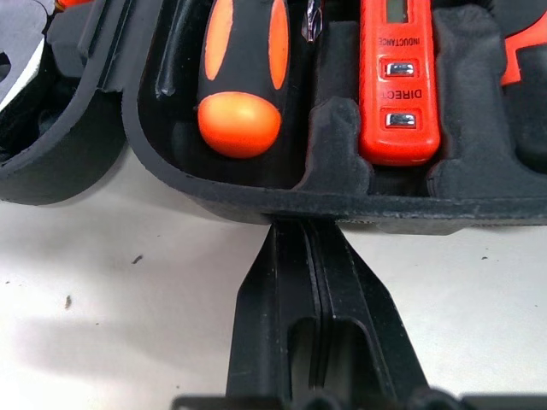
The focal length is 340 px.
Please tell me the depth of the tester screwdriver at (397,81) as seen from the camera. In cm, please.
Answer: 9.6cm
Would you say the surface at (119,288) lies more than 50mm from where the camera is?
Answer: Yes
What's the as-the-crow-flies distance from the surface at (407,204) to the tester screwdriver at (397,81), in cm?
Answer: 4.6cm
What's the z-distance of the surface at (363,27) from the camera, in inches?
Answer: 4.0in
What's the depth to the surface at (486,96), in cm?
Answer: 8.9cm
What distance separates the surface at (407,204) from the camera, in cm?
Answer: 6.7cm
